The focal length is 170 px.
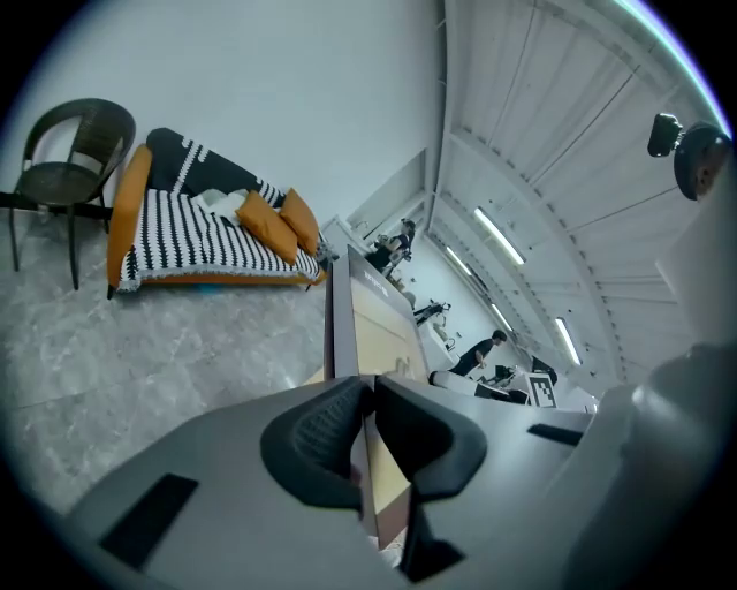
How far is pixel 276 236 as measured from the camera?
1133mm

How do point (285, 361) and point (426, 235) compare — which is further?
point (426, 235)

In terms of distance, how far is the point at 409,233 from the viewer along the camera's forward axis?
2.77 metres

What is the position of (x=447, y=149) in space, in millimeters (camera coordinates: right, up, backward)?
(1304, 2323, -2184)

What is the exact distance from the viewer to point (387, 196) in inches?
126.99

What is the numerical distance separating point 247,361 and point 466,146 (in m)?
3.31

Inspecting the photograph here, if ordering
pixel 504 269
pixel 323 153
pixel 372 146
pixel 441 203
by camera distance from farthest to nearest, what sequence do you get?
1. pixel 441 203
2. pixel 504 269
3. pixel 372 146
4. pixel 323 153

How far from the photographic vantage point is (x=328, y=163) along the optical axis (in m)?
1.48

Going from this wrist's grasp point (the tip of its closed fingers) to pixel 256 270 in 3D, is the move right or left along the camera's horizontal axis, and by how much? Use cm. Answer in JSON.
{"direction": "left", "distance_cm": 70.4}

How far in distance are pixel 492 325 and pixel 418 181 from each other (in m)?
5.33

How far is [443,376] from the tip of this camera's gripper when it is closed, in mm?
144

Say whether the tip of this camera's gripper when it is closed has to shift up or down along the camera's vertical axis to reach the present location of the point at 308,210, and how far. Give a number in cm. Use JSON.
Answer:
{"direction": "up", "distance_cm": 86.5}

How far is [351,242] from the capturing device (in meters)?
2.30

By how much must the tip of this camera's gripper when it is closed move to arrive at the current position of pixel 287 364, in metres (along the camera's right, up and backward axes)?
(-0.585, -0.470, -1.052)

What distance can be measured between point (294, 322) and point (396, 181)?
9.941 feet

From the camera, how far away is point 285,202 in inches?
52.81

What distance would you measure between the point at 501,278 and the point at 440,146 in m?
4.04

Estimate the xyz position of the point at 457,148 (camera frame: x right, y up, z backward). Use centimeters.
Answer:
(149.7, 238.4, -217.1)

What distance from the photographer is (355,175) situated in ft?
6.18

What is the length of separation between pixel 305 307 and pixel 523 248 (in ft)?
12.76

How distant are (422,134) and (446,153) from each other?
73.5cm

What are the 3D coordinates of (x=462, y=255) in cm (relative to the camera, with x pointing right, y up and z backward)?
(326.9, 129.9, -543.5)

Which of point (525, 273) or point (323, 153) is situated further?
point (525, 273)

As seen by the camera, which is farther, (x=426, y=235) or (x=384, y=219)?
(x=426, y=235)

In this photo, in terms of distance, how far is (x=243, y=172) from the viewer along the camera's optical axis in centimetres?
96.8

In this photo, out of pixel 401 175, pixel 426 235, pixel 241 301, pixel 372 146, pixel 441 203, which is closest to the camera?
pixel 241 301

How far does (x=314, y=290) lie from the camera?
2.22m
